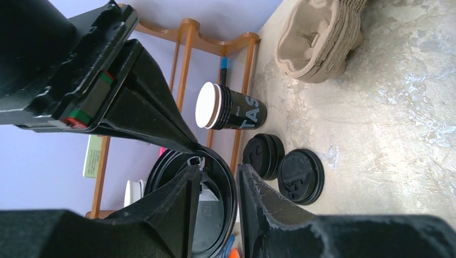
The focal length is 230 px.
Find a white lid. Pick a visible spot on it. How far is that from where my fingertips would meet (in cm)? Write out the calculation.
Where the fingertips would meet: pixel (219, 170), depth ≈ 14.8 cm
White lid: pixel (206, 102), depth ≈ 43.9 cm
Forward = object depth - fingertip depth = 43.9 - 14.8 = 29.1 cm
Right of the fingertips ≈ -3.9 cm
Down from the fingertips ≈ -8.0 cm
Straight-line distance = √(forward² + right² + down²) = √(29.1² + (-3.9)² + (-8.0)²) = 30.4 cm
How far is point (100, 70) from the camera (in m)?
0.112
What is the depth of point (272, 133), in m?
0.460
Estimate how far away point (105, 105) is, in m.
0.113
